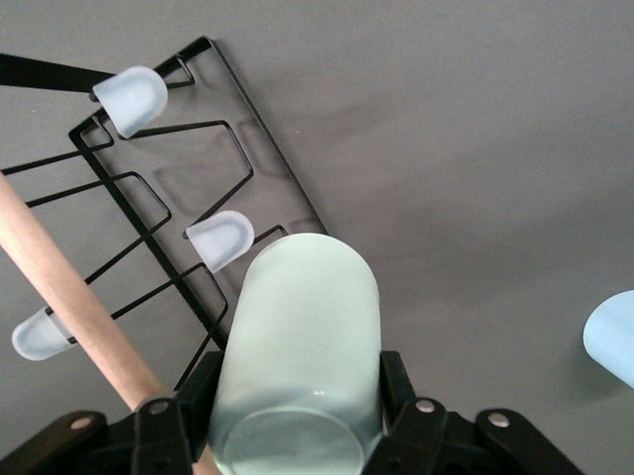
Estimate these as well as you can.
Input: Does pixel (147,50) fall at a range of less than 10 cm from the camera?
Output: no
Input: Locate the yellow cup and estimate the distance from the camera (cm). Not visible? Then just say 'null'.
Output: null
Input: At which pixel can you see a pale mint green plastic tumbler, and how far away, in cm? Not visible? Then just say 'null'.
Output: (296,346), 12.4 cm
Input: Do you have the wooden rod in sight?
Output: yes
Input: Camera distance of pixel (429,414)?
Output: About 10.7 cm from the camera.
